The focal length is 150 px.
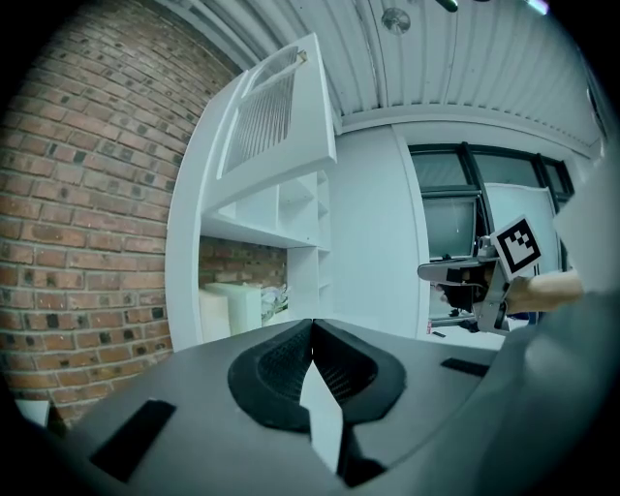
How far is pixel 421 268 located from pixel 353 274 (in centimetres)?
115.7

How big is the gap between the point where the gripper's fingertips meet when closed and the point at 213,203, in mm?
275

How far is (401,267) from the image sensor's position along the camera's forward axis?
3.881 feet

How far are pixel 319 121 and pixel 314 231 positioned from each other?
76.3 cm

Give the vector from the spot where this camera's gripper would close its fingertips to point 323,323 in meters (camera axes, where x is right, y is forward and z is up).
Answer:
(0.001, -0.010, -0.002)

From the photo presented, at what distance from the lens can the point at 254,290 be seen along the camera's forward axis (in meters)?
0.395

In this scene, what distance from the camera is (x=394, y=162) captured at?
1.290m

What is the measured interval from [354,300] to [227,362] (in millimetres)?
1378

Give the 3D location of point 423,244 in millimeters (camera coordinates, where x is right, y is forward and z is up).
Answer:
(1020, 1134, 22)

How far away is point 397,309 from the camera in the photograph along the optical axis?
1147mm

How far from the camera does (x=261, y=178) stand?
18.2 centimetres

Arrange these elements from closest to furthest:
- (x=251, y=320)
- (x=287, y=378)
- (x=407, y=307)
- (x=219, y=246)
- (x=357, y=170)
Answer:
(x=287, y=378), (x=251, y=320), (x=219, y=246), (x=407, y=307), (x=357, y=170)

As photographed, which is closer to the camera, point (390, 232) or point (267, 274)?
point (267, 274)

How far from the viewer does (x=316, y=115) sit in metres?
0.152

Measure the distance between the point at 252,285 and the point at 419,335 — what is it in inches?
58.56

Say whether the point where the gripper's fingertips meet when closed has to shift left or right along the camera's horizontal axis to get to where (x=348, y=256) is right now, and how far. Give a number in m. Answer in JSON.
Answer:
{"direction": "right", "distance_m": 0.344}

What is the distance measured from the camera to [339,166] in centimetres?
149.6

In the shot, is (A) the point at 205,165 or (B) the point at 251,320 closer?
(A) the point at 205,165

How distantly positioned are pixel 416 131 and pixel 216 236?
7.399 ft

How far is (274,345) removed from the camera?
7.1 centimetres

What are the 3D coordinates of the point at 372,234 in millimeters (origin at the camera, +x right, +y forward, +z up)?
(573, 1301, 113)

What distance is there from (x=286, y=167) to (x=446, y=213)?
2.074 meters

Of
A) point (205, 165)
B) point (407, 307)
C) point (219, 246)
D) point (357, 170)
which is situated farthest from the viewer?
point (357, 170)

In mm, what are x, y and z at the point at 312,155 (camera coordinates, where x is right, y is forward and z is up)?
(2, 148, 102)

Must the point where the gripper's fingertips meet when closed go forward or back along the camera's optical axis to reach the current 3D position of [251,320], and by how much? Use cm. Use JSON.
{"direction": "forward", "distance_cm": 25.3}

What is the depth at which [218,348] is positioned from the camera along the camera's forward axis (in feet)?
0.207

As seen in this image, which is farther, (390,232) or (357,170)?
(357,170)
